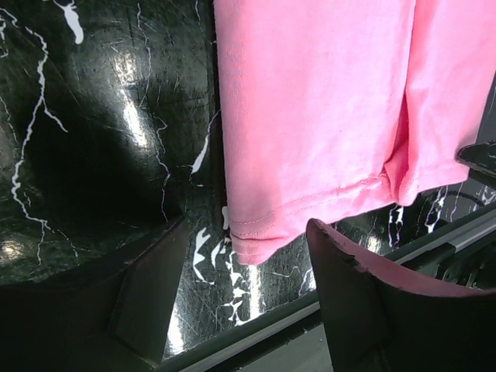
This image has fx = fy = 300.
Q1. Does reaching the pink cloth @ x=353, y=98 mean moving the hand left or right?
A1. right

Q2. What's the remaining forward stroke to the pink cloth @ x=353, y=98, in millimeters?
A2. about 68 mm

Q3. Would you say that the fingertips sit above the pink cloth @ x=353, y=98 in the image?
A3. no

